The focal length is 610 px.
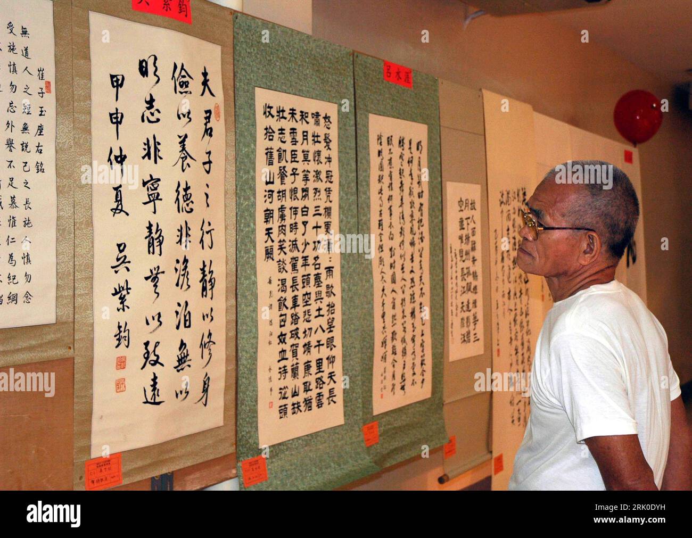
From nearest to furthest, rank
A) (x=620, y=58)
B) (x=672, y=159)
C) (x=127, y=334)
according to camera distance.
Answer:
(x=127, y=334) → (x=620, y=58) → (x=672, y=159)

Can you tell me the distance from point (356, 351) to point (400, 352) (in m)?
0.24

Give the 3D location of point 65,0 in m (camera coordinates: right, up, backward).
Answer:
(-0.56, 0.54, -1.23)

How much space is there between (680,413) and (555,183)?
0.51 m

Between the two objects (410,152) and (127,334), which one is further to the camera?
(410,152)

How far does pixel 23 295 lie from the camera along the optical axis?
117 centimetres

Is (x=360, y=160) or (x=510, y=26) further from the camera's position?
(x=510, y=26)

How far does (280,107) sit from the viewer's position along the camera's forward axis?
1.67m

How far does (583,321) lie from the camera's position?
1.02m

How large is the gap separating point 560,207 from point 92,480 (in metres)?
1.08

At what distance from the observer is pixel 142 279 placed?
1.36 meters

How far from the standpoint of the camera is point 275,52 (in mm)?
1659

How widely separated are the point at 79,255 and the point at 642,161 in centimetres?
443

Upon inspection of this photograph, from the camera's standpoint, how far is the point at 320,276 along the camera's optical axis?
69.9 inches

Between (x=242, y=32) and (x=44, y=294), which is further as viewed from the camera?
(x=242, y=32)

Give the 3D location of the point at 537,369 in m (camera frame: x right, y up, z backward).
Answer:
(0.34, -0.18, -1.07)

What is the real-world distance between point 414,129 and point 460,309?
72 centimetres

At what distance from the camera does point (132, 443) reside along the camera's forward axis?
1.33m

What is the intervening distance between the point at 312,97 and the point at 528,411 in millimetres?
1807

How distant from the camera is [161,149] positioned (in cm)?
140

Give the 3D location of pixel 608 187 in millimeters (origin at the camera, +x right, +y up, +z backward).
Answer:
(479, 148, -1114)

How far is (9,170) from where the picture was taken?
1.15 m

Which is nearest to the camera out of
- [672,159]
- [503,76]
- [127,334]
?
[127,334]
